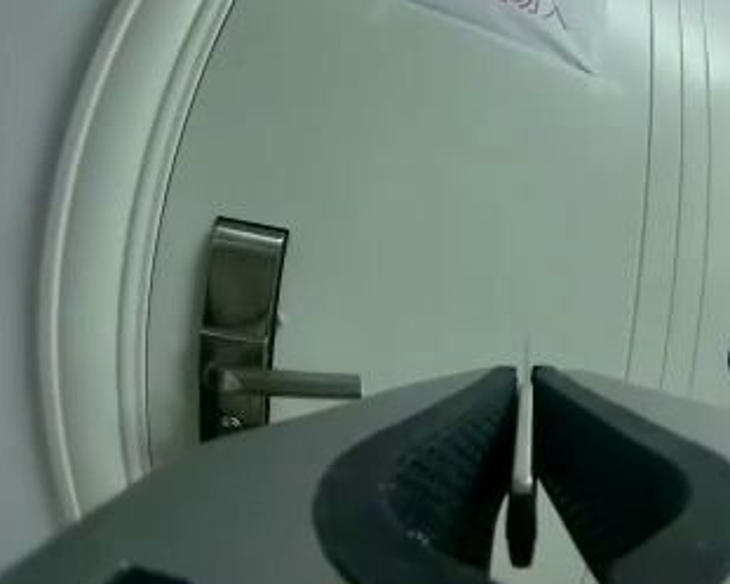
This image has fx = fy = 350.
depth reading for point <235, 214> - 35.7 cm
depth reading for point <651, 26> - 32.7 cm
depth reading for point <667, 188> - 37.0 cm
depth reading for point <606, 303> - 38.9 cm
